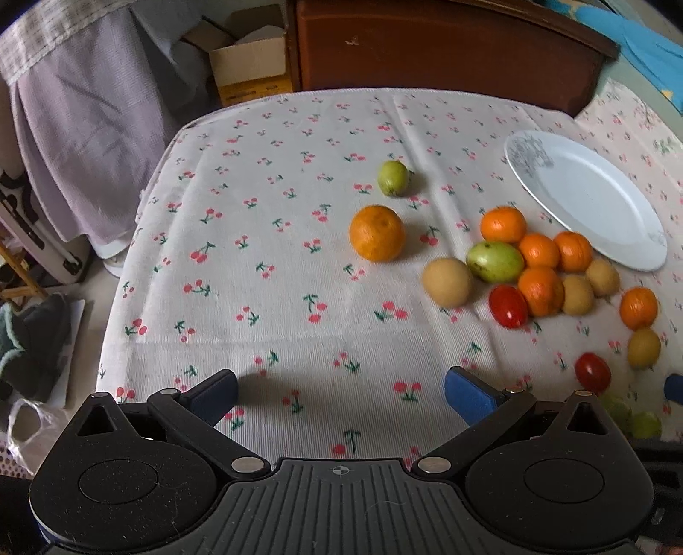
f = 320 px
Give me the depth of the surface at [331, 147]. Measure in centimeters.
Roughly 27.5 centimeters
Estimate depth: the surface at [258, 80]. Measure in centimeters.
Roughly 43.7 centimeters
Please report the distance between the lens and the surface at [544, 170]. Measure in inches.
Roughly 10.1 inches
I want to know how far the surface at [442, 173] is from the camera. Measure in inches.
Roughly 9.8 inches
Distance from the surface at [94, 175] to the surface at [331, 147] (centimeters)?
Roughly 42.2 centimeters
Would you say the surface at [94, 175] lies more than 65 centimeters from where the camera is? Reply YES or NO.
NO
